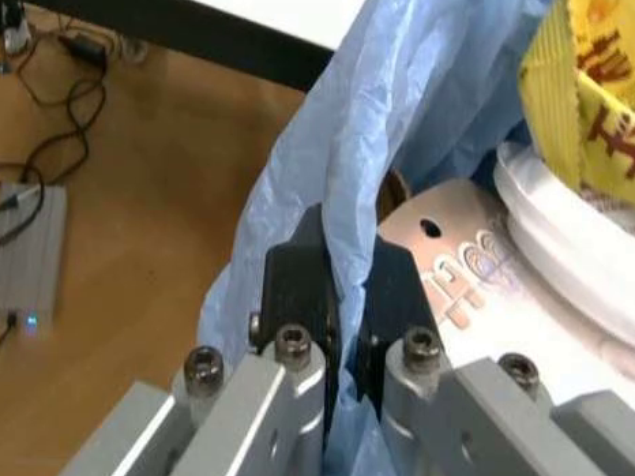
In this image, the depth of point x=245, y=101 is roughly 144.4cm.
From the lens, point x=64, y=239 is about 99.0cm away.
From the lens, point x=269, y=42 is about 30.2cm away.
